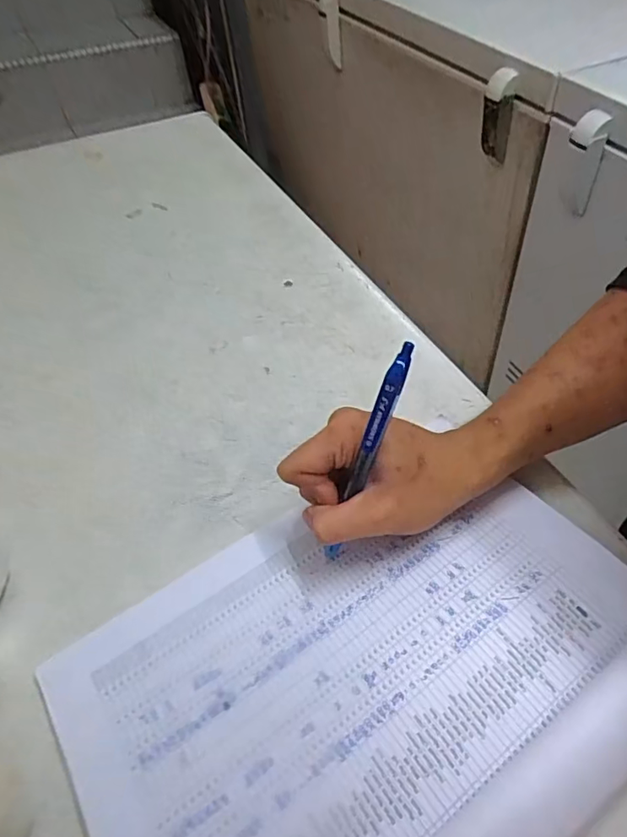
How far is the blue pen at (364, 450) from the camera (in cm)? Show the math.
Edge pixels: (409, 342), (325, 555)
Real size across the line of sight ≈ 12.5 cm
Size in pixels = √((409 − 325)² + (555 − 342)²) = 229 px
Focal length ≈ 540 px
Depth = focal length × real size / size in pixels = 540 × 12.5 / 229 = 29.5 cm
